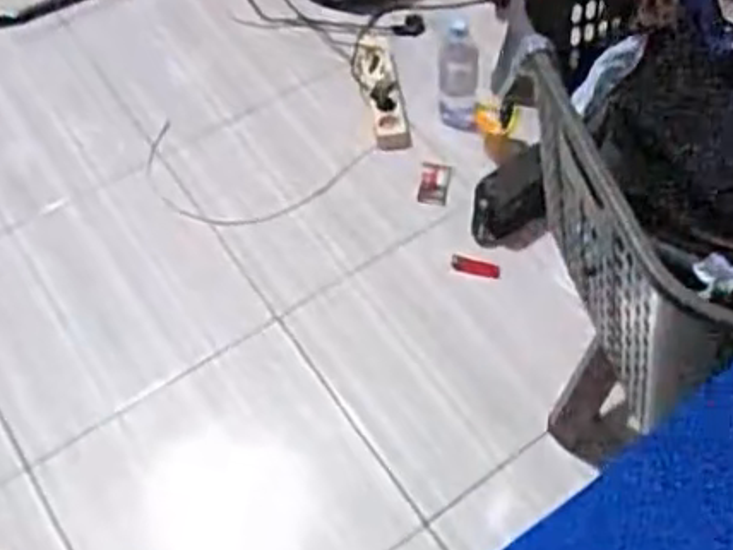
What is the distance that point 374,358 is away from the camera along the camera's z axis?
155.5 centimetres

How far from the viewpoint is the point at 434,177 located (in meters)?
1.661

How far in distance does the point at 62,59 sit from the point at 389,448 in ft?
3.367

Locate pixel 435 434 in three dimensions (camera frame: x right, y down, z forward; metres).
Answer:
(0.108, 0.238, 1.504)

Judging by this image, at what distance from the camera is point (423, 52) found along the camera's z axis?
6.051 feet

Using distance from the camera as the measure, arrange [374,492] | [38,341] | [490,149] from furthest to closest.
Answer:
[490,149] → [38,341] → [374,492]

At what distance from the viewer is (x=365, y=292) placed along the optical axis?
5.273ft

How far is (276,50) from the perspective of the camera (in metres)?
1.811

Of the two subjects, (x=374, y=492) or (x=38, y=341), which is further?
(x=38, y=341)

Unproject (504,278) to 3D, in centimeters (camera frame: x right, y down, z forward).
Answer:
(22.5, 0.6, 158.2)

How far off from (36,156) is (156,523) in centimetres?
69.9

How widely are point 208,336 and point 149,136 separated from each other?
44.6cm

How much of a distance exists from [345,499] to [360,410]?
0.426 ft

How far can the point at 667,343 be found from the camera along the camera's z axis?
870mm

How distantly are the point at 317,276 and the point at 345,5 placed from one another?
2.079ft

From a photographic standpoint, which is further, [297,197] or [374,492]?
[297,197]

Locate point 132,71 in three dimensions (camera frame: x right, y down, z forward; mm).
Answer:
(-438, -388, 1886)

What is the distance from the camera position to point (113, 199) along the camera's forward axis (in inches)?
67.86

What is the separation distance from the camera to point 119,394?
157.6 cm

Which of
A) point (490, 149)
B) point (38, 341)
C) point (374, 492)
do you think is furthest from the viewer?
point (490, 149)

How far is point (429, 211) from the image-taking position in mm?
1641

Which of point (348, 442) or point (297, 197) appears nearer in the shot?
point (348, 442)

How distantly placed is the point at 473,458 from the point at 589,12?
76.0 cm
